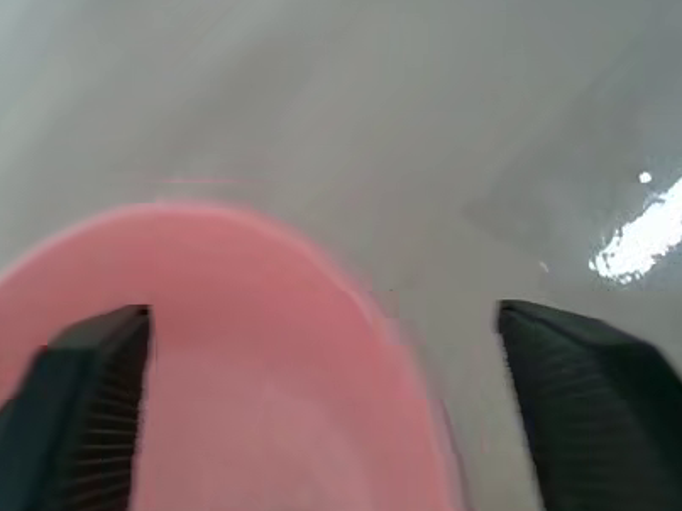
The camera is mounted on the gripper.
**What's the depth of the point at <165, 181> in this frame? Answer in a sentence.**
I'd say 0.23 m.

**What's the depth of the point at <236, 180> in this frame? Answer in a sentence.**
I'd say 0.22 m.

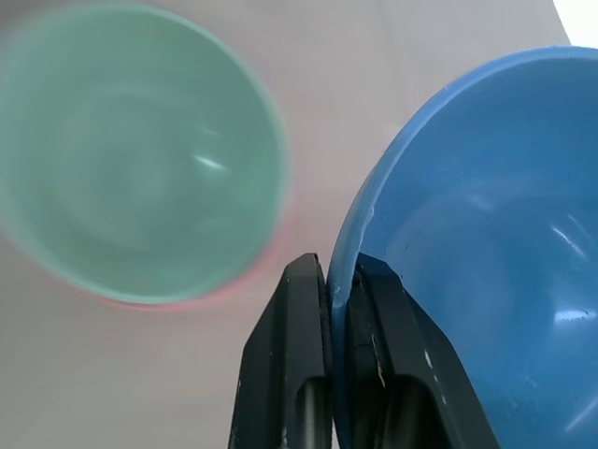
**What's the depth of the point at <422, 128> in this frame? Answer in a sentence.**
I'd say 0.08 m.

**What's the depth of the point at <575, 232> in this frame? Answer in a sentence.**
I'd say 0.13 m.

